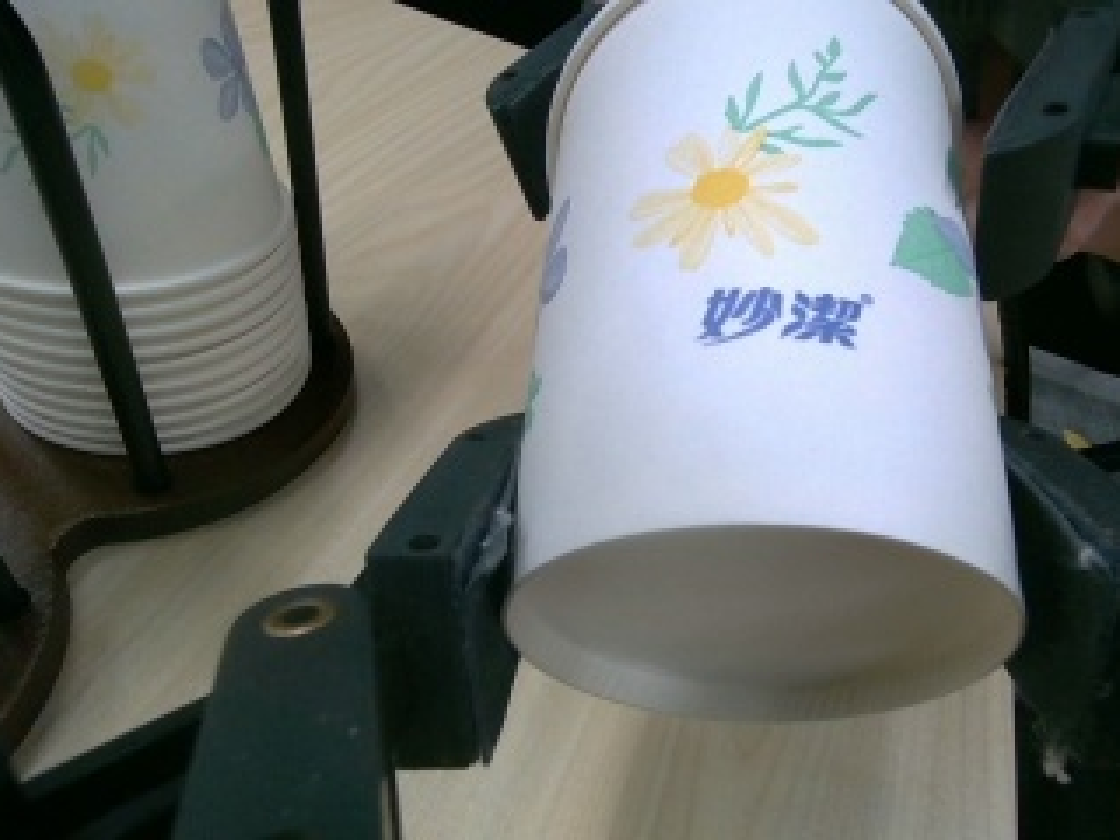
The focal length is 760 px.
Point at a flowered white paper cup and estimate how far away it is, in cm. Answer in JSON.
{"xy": [764, 551], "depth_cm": 5.9}
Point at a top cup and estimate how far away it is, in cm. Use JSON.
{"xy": [148, 64], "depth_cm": 14.1}
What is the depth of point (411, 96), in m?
0.398
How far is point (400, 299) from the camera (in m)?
0.278
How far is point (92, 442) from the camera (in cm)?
18.4
